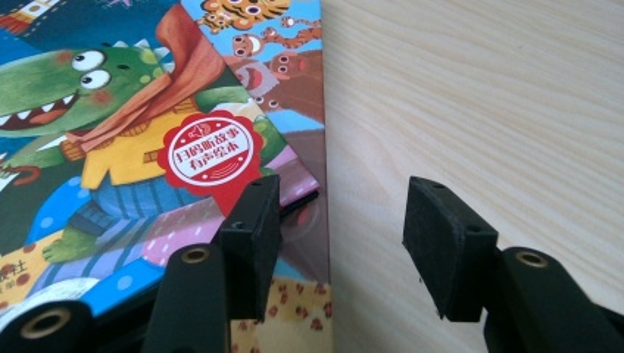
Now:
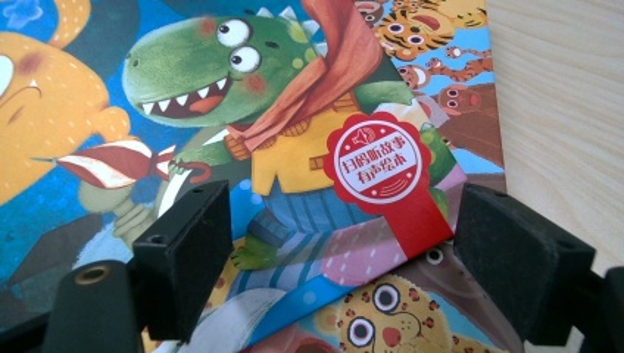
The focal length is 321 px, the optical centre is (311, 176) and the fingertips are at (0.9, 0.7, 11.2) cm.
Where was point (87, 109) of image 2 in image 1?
out of view
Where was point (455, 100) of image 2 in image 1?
[285, 66]
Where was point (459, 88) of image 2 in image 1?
[290, 55]
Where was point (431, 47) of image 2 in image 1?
[268, 17]
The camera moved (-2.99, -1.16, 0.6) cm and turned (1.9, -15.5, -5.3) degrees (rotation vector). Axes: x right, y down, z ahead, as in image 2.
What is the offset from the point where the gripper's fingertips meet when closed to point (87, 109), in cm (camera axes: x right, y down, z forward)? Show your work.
Same point in image 1: out of view, so can't triangulate
Depth ~ 13.6 cm
Right of the camera = (x - centre x) * depth / focal length = (87 - 311) * 13.6 / 321 = -9.5 cm
Down from the camera = (y - centre y) * depth / focal length = (109 - 176) * 13.6 / 321 = -2.8 cm
Offset = (right, down, depth) - fingertips = (-9.5, -2.8, 13.6) - (0.9, 0.7, 11.2) = (-10.4, -3.5, 2.4) cm
Between the fingers? no
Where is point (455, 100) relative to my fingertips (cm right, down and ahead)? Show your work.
Same point in image 1: (285, 66)
Lens distortion: small
Without the rotation = (285, 66) rotated by (-1.9, 15.5, 5.3) degrees = (382, 78)
Parallax in x = 382 - 455 = -73 px
Pixels from centre = 382 - 311 = 71 px
Depth = (focal length * move right - pixels from centre * move ahead) / parallax = (321 * (-2.99) - 71 * 0.6) / (-73) = (-959.79 - 42.6) / (-73) = -1002.39 / (-73) = 13.7 cm
Right of the camera = (x - centre x) * depth / focal length = (455 - 311) * 13.7 / 321 = 6.1 cm
Down from the camera = (y - centre y) * depth / focal length = (100 - 176) * 13.7 / 321 = -3.2 cm
Offset = (right, down, depth) - fingertips = (6.1, -3.2, 13.7) - (0.9, 0.7, 11.2) = (5.2, -3.9, 2.5) cm
Between the fingers? no
